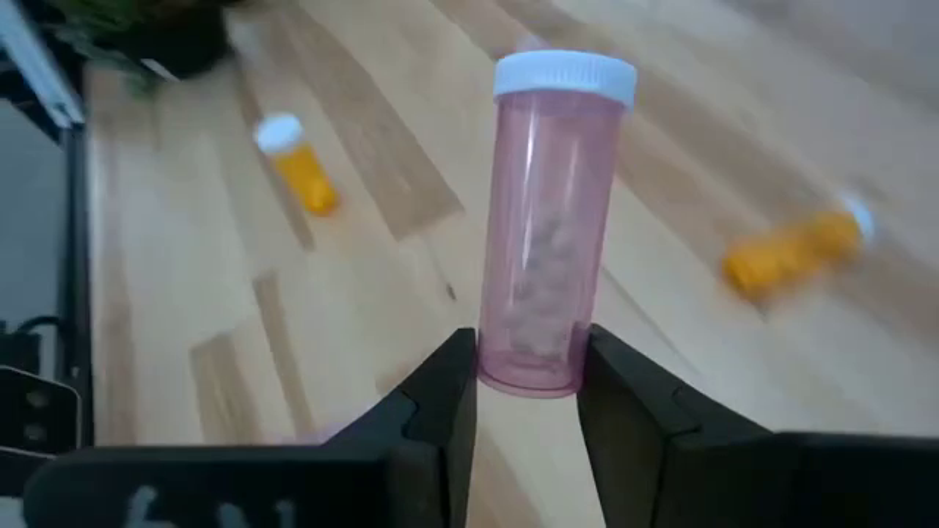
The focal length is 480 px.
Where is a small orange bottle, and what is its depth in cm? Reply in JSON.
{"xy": [285, 147], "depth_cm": 26.0}
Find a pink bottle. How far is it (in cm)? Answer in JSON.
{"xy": [565, 90], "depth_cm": 8.3}
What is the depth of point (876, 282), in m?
0.228
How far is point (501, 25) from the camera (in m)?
0.400
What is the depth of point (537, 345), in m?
0.095
